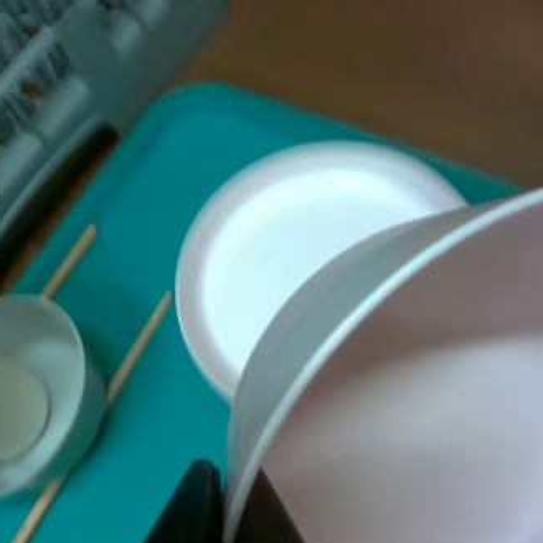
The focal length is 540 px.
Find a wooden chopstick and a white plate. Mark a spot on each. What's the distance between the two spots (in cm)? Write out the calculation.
Wooden chopstick: at (83, 245), depth ~ 39.1 cm
White plate: at (324, 192), depth ~ 35.8 cm
Difference across the image ~ 17.3 cm
Depth difference = 39.1 - 35.8 = 3.3 cm
Distance = sqrt(difference across the image**2 + depth difference**2) = sqrt(17.3**2 + 3.3**2) = 17.6 cm
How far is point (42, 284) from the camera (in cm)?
38.4
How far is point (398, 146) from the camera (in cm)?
37.1
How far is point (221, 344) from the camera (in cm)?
33.1
